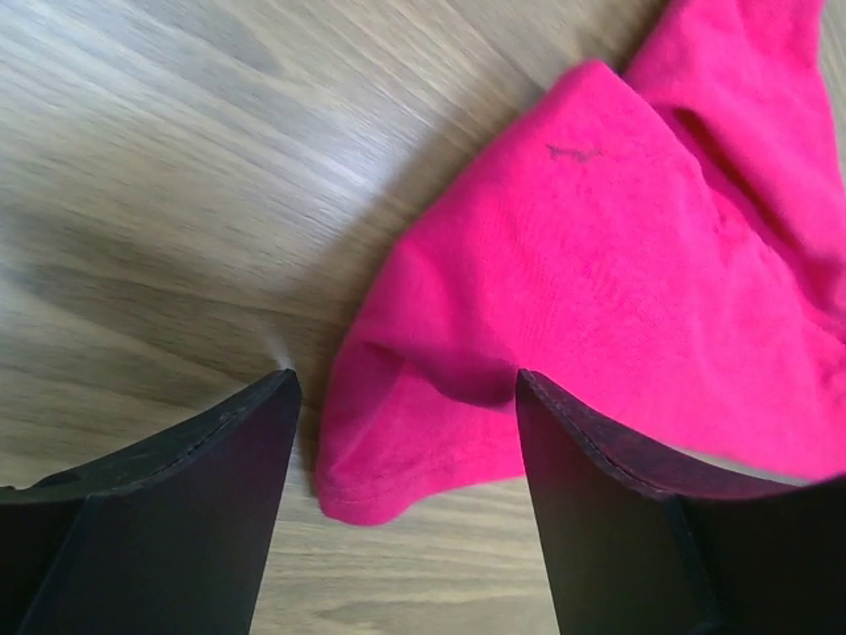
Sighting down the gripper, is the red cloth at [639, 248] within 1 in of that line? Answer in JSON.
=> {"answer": false}
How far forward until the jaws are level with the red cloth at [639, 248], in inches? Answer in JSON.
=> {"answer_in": 2.0}
